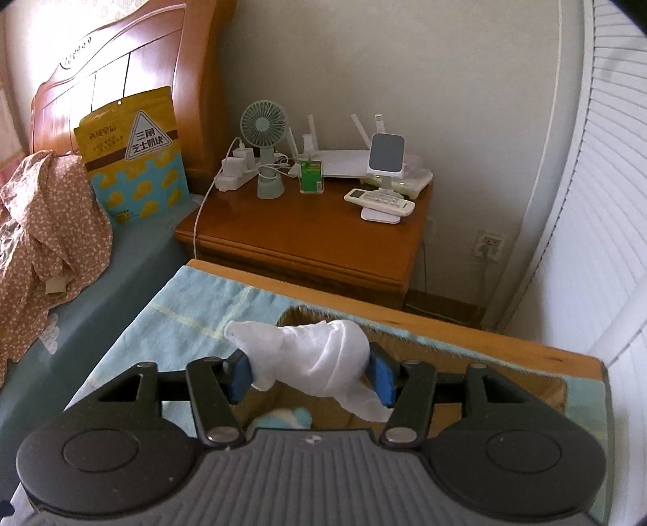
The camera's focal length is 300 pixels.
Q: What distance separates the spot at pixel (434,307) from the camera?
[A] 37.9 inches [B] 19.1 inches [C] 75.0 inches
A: A
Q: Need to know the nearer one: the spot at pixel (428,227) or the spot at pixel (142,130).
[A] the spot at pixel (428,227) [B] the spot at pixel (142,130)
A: B
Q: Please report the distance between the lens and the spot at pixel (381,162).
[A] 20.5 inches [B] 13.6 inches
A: A
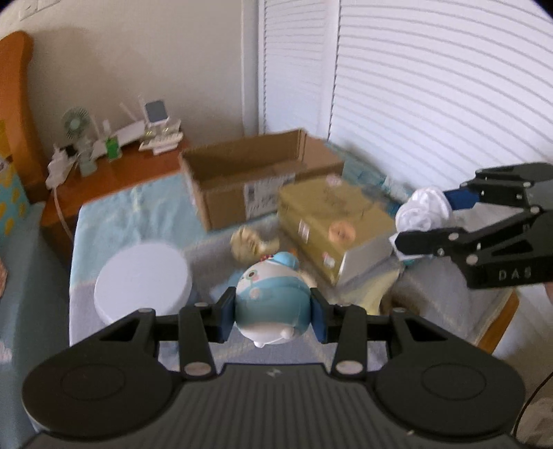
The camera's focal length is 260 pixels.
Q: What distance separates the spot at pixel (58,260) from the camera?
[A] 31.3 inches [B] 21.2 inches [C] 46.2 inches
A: B
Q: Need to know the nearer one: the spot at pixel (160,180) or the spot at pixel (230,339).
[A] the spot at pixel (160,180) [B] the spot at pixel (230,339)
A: B
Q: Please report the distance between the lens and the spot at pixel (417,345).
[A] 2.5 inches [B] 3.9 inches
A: A
